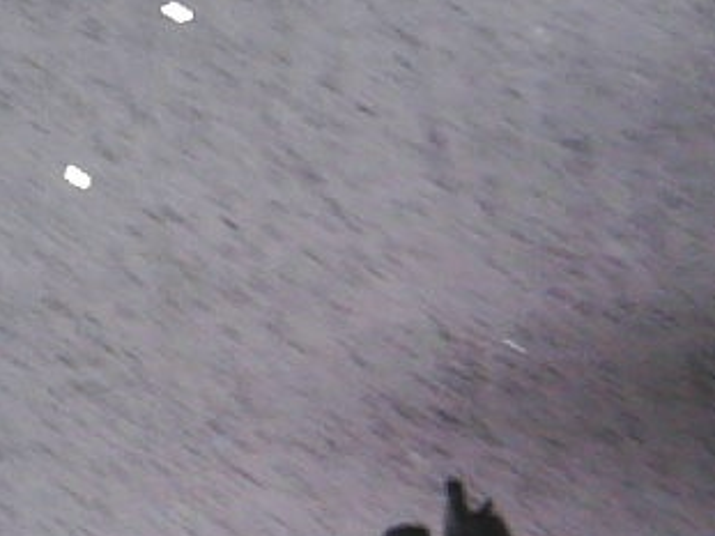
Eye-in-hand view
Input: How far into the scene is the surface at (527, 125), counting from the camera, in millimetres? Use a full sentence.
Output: From the lens, the surface at (527, 125) is about 315 millimetres away.
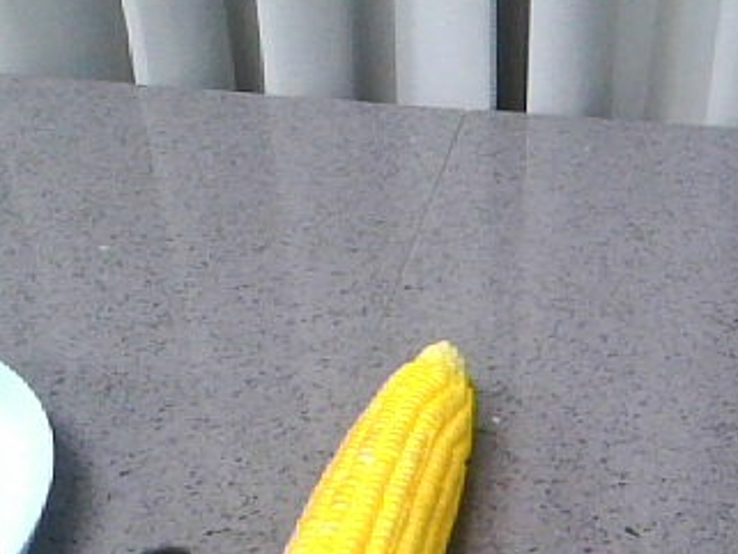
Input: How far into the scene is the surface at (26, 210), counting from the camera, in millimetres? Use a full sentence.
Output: From the lens, the surface at (26, 210) is about 638 millimetres away.
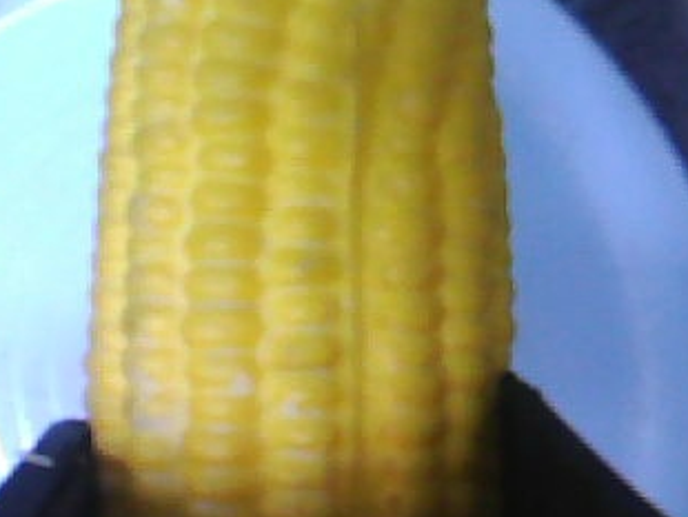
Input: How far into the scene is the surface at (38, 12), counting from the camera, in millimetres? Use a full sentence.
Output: From the lens, the surface at (38, 12) is about 208 millimetres away.
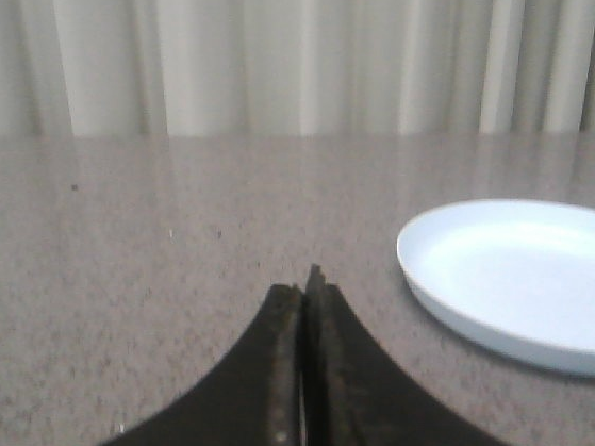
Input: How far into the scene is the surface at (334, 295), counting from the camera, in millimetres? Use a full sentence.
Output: From the lens, the surface at (334, 295) is about 114 millimetres away.
